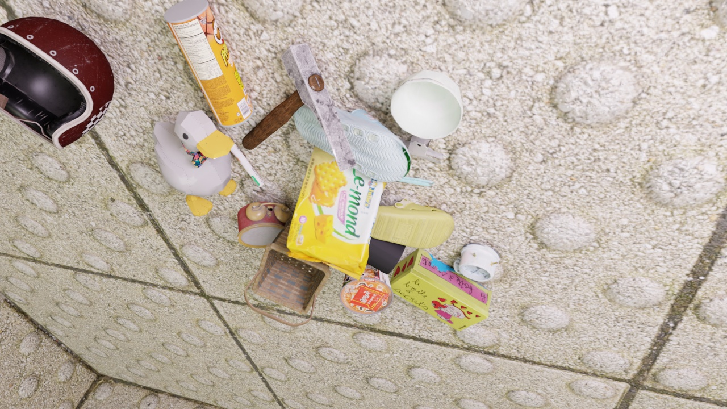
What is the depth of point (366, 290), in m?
1.171
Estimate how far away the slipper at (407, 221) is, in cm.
106.8
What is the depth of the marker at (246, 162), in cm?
113.9
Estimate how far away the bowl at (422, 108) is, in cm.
83.6
